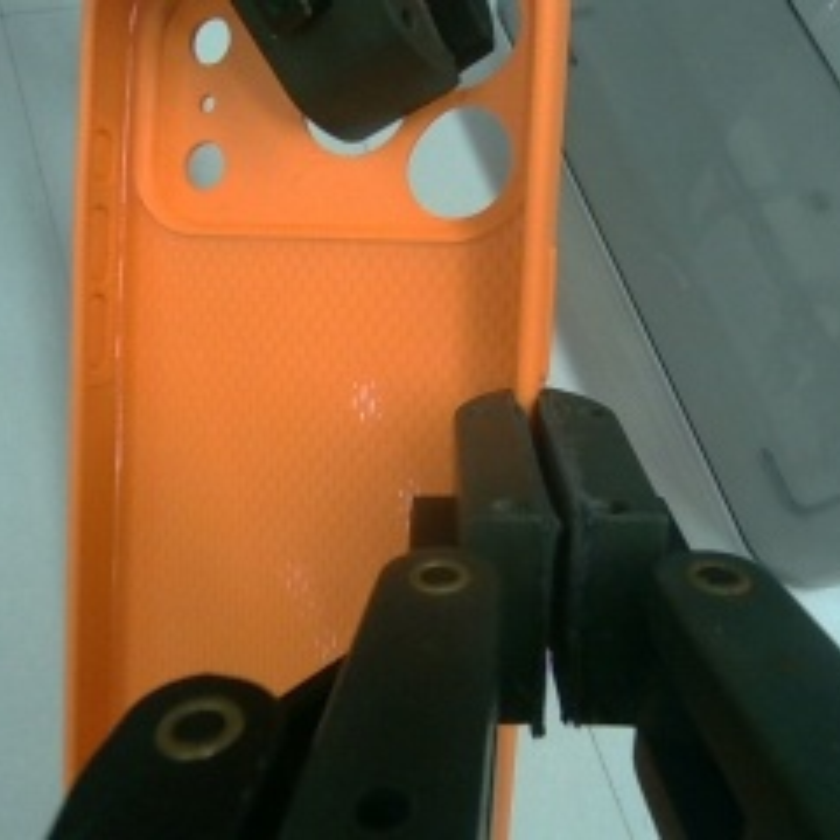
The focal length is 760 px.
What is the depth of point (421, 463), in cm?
9.8
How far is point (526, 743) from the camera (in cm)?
18.9
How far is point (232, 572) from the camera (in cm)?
10.0
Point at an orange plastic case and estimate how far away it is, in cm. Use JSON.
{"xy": [302, 313], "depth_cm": 9.8}
